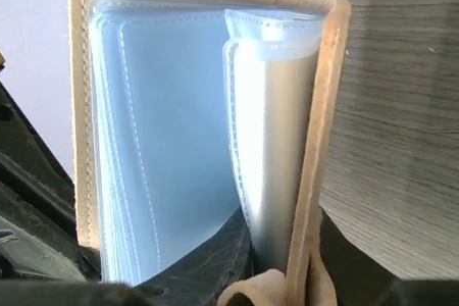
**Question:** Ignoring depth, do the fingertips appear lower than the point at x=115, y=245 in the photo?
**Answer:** no

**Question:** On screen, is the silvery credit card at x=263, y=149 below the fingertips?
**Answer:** no

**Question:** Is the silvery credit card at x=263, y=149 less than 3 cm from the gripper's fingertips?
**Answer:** no

